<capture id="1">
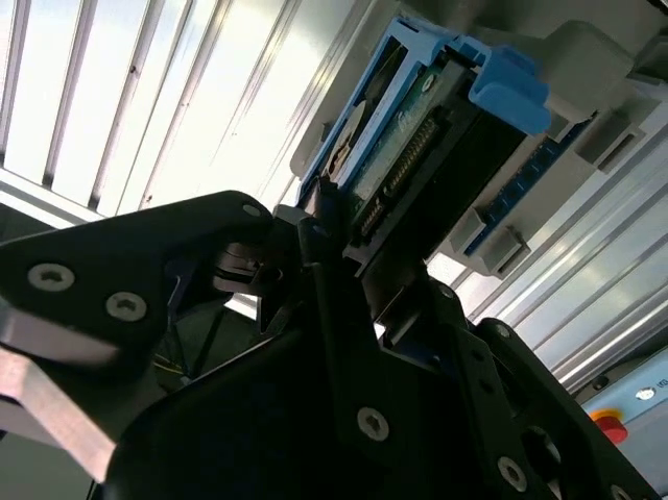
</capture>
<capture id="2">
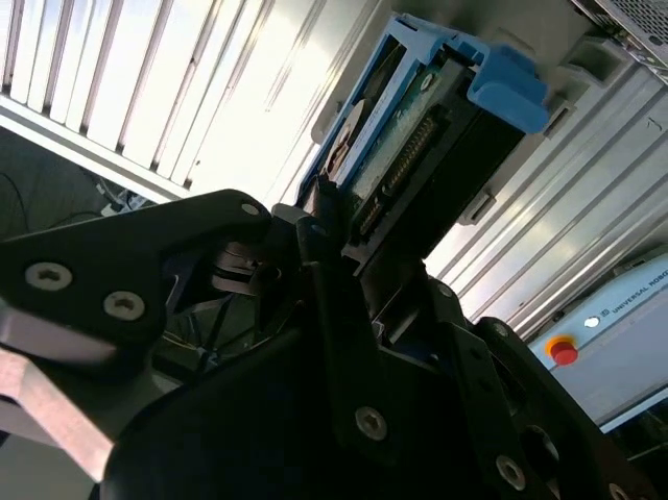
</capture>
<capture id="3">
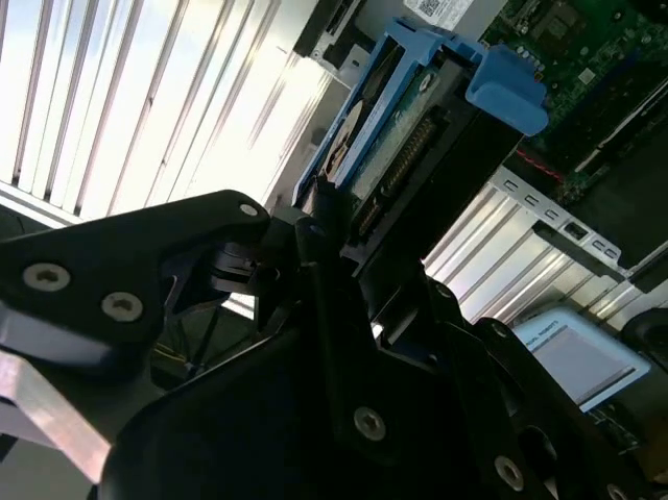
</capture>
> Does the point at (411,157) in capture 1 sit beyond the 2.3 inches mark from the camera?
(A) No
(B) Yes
(B) Yes
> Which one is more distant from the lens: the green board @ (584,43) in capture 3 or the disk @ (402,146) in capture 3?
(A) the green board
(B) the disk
(A) the green board
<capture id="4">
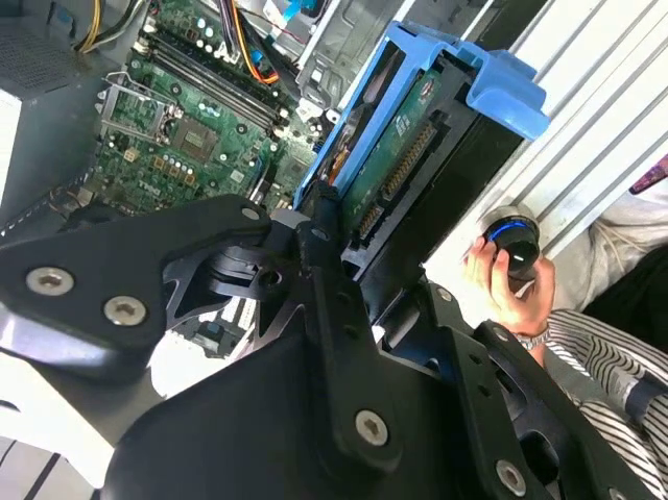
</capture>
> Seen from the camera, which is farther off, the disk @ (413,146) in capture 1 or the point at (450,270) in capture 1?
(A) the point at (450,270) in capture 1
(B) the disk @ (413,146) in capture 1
(A) the point at (450,270) in capture 1
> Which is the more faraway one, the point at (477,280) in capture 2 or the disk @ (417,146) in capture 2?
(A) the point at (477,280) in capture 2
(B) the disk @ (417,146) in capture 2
(A) the point at (477,280) in capture 2
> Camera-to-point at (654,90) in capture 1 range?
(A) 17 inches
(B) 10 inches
(B) 10 inches
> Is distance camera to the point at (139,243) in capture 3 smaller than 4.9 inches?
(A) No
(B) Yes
(B) Yes
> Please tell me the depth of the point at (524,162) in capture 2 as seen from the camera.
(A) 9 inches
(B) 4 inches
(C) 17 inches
(C) 17 inches
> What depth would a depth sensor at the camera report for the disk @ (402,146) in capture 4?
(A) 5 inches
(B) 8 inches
(A) 5 inches
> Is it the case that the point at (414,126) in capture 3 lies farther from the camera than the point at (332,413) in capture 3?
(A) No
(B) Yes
(B) Yes
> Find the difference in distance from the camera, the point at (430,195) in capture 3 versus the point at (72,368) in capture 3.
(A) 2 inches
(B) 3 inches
(A) 2 inches
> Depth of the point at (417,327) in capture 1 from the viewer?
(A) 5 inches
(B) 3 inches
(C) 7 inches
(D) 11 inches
(A) 5 inches
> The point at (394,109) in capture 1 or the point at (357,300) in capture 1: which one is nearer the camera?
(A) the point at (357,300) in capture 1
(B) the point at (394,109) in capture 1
(A) the point at (357,300) in capture 1
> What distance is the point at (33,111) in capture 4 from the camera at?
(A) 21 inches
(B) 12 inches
(B) 12 inches
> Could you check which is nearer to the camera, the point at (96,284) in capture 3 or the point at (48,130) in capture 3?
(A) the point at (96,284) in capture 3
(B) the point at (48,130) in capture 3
(A) the point at (96,284) in capture 3
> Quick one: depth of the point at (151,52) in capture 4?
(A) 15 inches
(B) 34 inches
(A) 15 inches
